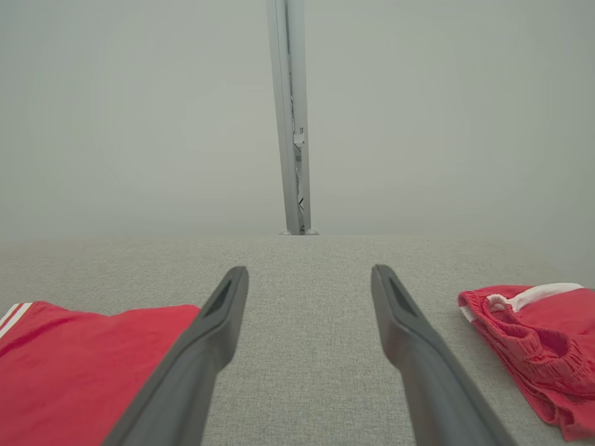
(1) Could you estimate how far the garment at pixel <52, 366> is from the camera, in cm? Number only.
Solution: 25.2
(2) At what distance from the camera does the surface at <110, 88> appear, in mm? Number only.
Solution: 774
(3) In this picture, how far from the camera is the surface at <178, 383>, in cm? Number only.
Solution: 6.6
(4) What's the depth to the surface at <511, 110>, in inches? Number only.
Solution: 27.3
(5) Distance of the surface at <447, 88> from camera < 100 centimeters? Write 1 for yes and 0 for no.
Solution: 1
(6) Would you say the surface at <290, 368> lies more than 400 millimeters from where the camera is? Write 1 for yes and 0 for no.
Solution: 0
